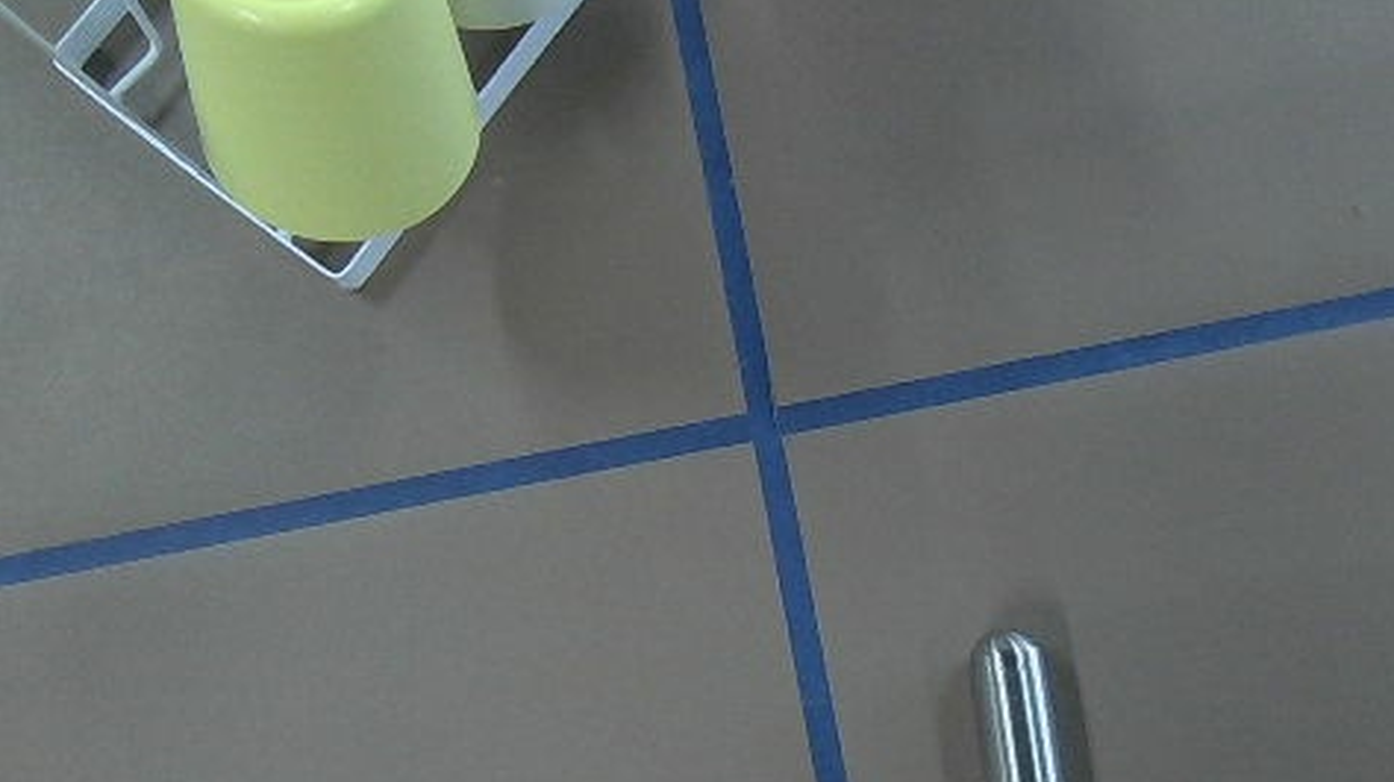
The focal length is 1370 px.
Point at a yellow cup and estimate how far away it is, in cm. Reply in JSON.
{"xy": [330, 80], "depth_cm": 32.3}
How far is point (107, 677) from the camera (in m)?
0.45
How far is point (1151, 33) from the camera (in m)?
0.46
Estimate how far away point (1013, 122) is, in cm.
45.7
